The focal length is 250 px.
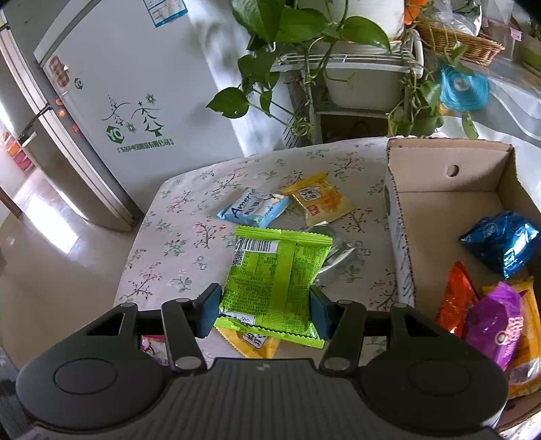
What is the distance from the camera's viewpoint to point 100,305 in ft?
2.275

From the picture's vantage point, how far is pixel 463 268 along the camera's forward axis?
144mm

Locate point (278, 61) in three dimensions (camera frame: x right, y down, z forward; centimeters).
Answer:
(2.4, -26.1, 32.5)

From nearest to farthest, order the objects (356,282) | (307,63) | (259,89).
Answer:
(356,282) → (307,63) → (259,89)

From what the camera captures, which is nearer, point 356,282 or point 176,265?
point 356,282

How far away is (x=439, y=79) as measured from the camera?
0.278 m

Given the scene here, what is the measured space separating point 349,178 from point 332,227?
9.7cm

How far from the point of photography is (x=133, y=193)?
0.740m

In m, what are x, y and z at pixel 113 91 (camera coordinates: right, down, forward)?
(-0.302, -0.282, 0.388)

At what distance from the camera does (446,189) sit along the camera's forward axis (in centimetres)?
26.2

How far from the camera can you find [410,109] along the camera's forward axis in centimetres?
30.2

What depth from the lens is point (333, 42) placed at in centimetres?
24.7

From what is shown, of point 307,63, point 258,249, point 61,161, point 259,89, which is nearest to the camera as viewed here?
point 258,249

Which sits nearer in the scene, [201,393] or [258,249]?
[201,393]

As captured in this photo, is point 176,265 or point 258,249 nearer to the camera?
point 258,249

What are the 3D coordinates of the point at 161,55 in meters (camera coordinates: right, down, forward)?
(-0.159, -0.275, 0.301)

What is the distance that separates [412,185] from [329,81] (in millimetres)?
407

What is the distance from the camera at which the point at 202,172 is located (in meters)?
0.462

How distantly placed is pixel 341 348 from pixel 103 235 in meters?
1.089

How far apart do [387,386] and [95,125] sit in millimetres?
716

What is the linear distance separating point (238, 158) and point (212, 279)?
243mm

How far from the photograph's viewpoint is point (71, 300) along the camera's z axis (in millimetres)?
743

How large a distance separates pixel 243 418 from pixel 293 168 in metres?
0.389
